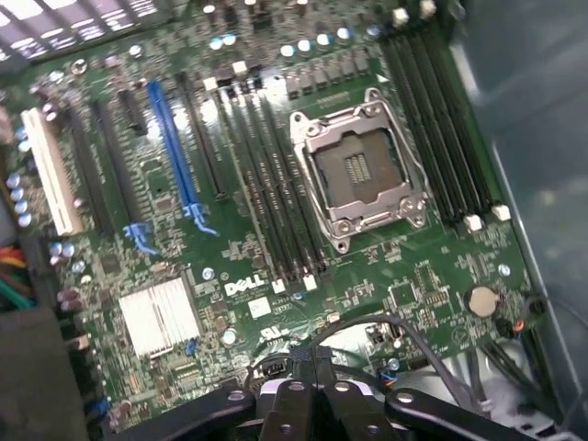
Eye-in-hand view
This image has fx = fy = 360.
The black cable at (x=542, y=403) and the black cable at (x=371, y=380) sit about one hundred thirty-six millimetres from each other.
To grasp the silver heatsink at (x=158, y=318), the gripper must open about forty-four millimetres.
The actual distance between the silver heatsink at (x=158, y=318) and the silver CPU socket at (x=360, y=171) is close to one hundred sixty-eight millimetres.
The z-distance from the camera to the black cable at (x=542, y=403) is two hundred fifty-six millimetres.
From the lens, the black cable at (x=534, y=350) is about two hundred sixty-three millimetres away.
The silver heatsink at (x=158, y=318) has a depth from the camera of two hundred thirty-seven millimetres.
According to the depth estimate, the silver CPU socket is two hundred fifty millimetres from the camera.
